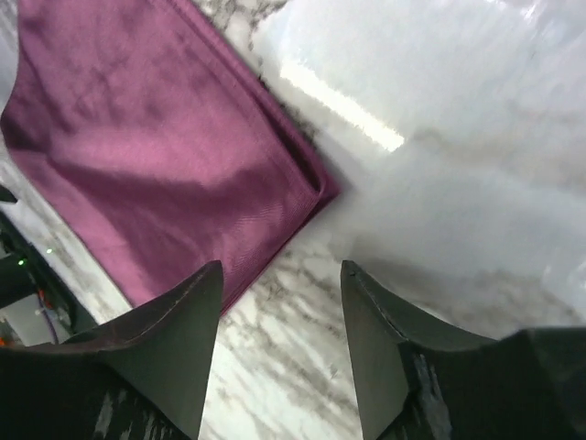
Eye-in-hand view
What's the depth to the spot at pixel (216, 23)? 15.0 cm
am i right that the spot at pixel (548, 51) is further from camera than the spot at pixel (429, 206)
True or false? false
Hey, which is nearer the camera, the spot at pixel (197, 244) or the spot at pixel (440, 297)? the spot at pixel (440, 297)
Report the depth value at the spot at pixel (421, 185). 12.5 cm
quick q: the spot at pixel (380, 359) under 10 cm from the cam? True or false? true
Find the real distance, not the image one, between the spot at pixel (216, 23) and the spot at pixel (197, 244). 12.6 cm
